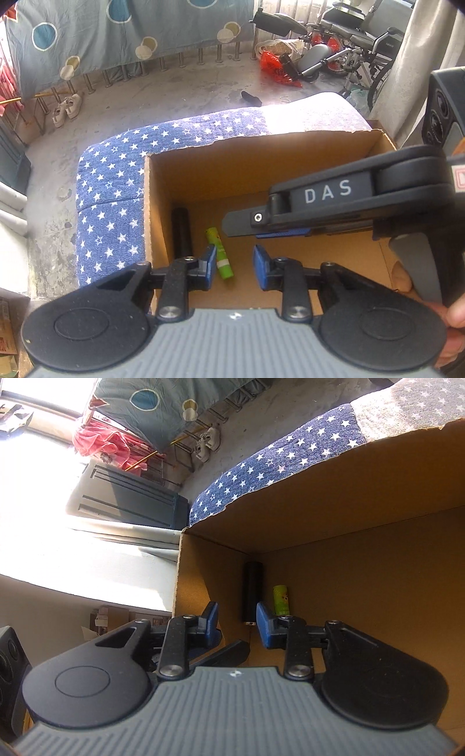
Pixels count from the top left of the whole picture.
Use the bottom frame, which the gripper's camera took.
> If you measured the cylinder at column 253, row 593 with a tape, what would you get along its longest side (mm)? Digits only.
83
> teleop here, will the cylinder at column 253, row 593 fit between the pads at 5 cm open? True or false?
true
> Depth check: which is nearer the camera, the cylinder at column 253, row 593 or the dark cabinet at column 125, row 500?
cylinder
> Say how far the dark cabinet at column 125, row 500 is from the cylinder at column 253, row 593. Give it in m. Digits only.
1.233
